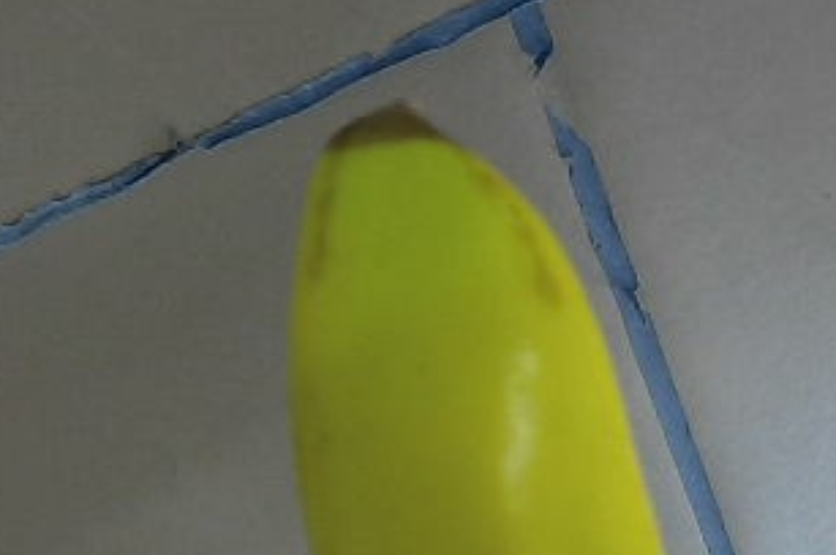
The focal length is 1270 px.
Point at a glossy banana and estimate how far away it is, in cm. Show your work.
Position in the image: (475, 499)
Endpoints: (306, 518), (630, 442)
Size in the image = sqrt((630 - 306)**2 + (518 - 442)**2) = 333 px
Physical size ~ 4.1 cm
Depth = focal length * physical size / size in the image = 1270 * 4.1 / 333 = 15.6 cm
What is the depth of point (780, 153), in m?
0.44
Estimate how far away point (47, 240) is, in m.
0.37
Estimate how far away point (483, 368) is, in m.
0.15
